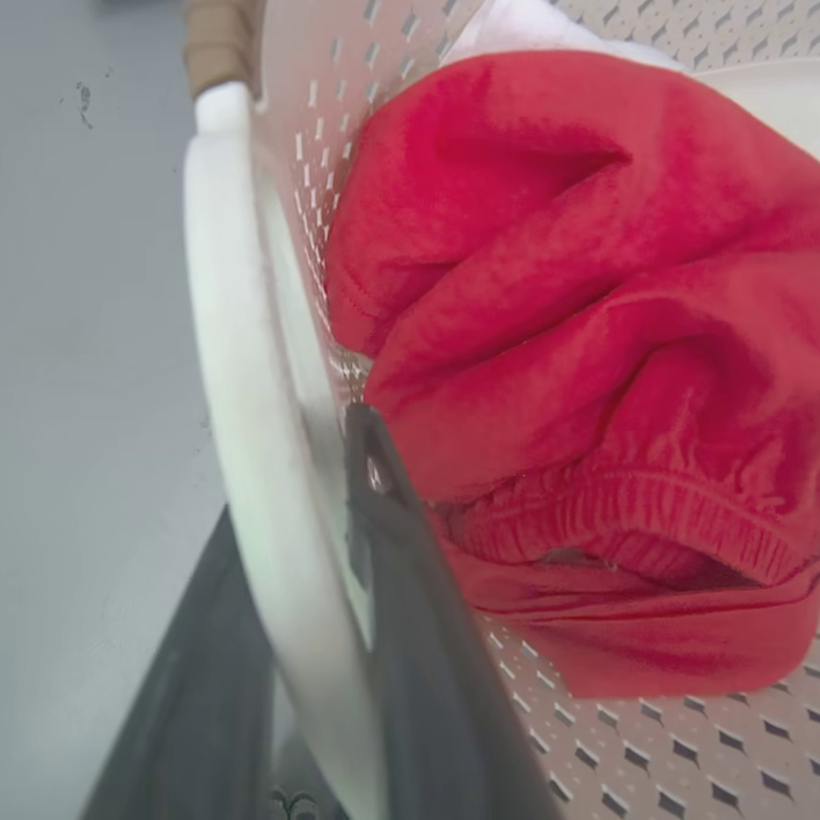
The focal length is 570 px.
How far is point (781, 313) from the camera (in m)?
0.16
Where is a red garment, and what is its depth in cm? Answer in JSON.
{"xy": [605, 279], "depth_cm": 16.7}
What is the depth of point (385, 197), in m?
0.18
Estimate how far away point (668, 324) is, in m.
0.16
